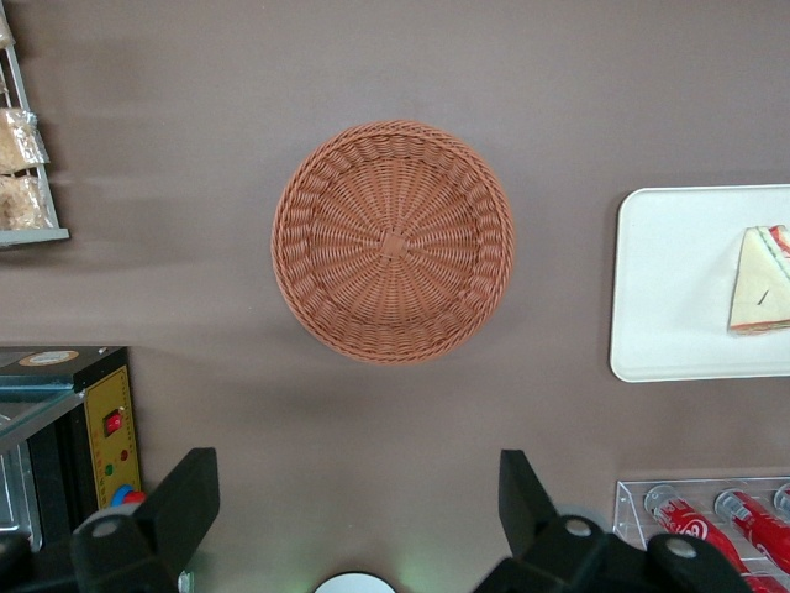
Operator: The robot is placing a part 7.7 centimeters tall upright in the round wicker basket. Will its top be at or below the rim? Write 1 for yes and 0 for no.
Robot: 0
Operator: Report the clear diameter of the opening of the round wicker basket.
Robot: Approximately 27.5 centimeters.
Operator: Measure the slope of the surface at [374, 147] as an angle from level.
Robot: Approximately 58 degrees.
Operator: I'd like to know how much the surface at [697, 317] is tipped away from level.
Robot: Approximately 0 degrees.
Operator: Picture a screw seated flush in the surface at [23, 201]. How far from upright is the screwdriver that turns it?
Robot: Approximately 19 degrees.
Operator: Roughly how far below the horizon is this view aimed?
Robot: Approximately 80 degrees.
